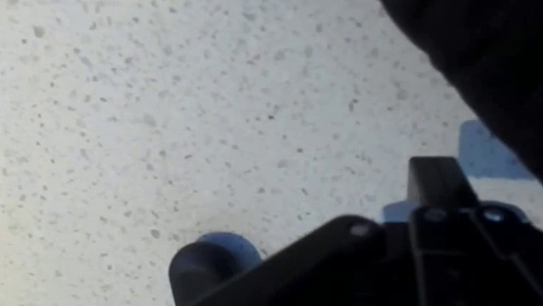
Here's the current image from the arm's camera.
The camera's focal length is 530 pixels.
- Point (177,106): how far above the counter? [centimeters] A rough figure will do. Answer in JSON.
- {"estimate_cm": 0}
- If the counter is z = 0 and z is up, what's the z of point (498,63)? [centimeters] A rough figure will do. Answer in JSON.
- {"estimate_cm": 4}
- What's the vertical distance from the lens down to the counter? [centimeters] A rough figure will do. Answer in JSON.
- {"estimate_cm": 18}
